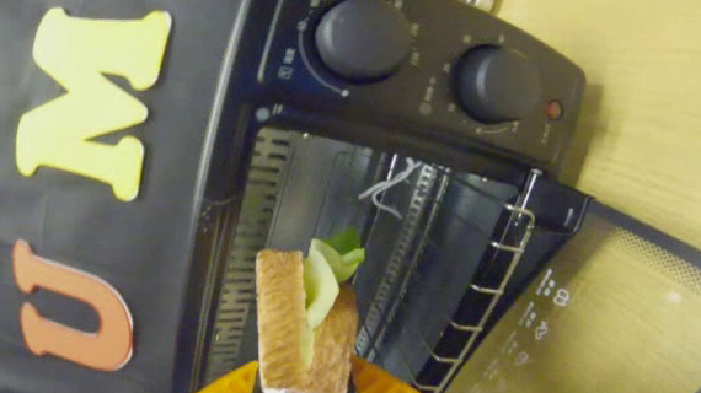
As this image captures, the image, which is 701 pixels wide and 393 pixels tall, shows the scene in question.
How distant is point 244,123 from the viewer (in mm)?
141

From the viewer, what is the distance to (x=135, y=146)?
1.843ft

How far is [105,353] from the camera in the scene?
1.976ft

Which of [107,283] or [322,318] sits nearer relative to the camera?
[322,318]

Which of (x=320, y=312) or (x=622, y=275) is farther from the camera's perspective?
(x=622, y=275)

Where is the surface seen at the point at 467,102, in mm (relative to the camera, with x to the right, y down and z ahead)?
(49, -44, 153)

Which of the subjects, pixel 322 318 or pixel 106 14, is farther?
pixel 106 14

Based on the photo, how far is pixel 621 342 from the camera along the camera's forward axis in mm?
139

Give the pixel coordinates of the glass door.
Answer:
(611,332)

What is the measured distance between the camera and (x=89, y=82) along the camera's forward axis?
52.7 cm

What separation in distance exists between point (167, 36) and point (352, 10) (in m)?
0.546

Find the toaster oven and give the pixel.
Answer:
(365,157)

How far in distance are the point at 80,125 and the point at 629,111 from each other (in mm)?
707

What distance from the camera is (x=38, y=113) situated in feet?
1.704

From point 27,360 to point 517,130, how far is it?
984mm

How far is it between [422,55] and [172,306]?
635 millimetres

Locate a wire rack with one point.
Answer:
(475,294)

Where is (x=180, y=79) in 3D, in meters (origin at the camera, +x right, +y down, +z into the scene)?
(-0.260, -0.213, 0.550)

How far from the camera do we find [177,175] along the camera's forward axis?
0.578 metres

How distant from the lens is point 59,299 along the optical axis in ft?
1.882
